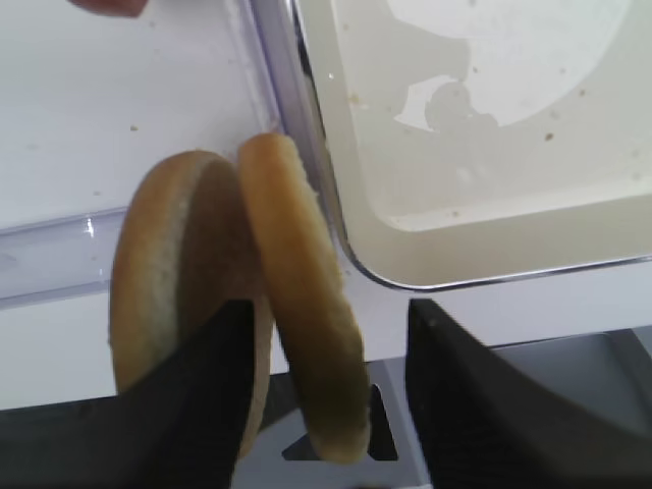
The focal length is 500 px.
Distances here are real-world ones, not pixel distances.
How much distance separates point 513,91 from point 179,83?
11.0 cm

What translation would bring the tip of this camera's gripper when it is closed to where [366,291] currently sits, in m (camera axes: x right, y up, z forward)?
(0.016, -0.002, 0.091)

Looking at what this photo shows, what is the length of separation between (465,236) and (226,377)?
121 millimetres

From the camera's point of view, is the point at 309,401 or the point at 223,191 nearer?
the point at 309,401

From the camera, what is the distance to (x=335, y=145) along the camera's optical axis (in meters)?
0.173

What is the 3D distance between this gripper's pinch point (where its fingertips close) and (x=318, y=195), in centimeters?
6.8

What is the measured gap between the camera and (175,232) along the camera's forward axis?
0.114 metres

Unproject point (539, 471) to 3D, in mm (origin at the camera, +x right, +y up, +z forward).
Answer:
(23, -27, 53)

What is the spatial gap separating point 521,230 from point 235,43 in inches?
4.73

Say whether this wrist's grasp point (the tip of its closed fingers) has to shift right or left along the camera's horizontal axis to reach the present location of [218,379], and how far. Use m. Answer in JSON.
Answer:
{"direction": "left", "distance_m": 0.020}

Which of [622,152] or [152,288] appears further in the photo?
[622,152]

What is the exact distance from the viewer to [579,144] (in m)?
0.174

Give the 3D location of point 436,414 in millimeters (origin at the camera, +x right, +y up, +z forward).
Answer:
(20, -36, 94)

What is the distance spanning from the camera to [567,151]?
0.176 meters

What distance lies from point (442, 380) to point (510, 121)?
11.0cm

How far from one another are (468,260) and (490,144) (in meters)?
0.042

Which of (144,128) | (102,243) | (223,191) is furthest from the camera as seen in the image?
(102,243)

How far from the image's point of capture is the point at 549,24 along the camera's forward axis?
15.4 cm

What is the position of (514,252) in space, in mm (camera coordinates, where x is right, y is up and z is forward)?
(67, -11, 180)

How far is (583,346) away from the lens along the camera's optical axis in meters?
0.439

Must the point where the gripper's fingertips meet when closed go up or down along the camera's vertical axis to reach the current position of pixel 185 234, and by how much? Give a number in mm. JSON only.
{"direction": "up", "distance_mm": 25}

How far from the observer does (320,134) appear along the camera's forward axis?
154 mm

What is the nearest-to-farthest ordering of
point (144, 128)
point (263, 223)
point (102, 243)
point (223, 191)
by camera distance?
point (263, 223), point (223, 191), point (144, 128), point (102, 243)

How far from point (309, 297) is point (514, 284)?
136 mm

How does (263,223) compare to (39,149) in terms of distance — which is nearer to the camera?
(263,223)

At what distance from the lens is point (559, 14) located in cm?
15.3

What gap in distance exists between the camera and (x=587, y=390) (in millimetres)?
415
